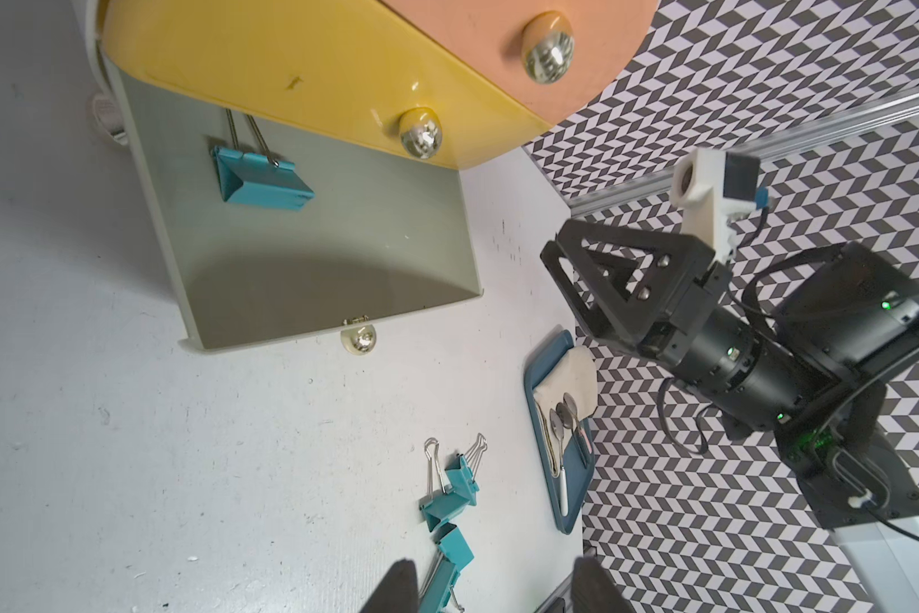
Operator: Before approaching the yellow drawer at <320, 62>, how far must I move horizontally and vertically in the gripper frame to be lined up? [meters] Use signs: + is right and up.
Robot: -0.06, 0.12
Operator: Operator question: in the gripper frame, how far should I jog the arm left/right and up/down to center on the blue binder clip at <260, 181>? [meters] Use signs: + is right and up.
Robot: -0.13, 0.07
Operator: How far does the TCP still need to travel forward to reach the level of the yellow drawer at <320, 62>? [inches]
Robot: 4
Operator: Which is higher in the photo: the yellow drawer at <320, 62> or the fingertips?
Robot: the yellow drawer at <320, 62>
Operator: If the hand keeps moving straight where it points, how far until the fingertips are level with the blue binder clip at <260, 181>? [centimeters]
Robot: 18
